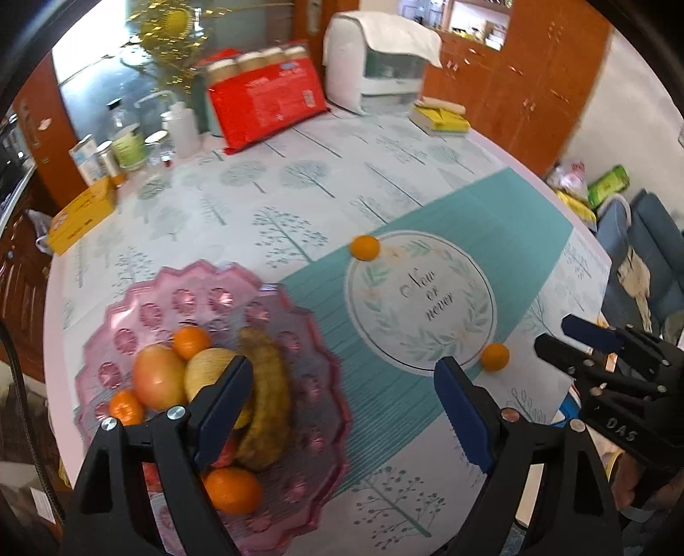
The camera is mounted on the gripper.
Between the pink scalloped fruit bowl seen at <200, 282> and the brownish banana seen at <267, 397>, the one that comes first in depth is the brownish banana.
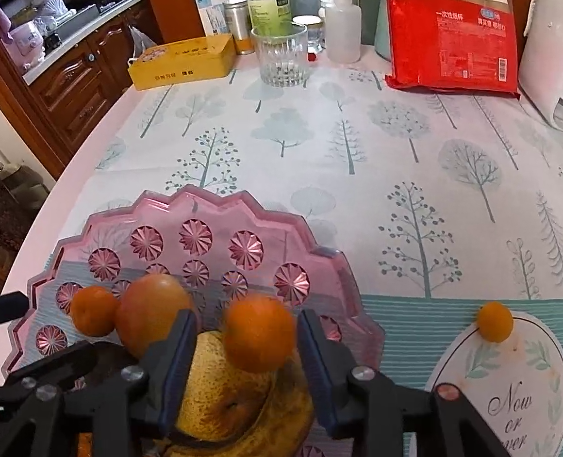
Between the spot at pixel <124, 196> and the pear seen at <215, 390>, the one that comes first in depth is the pear seen at <215, 390>.
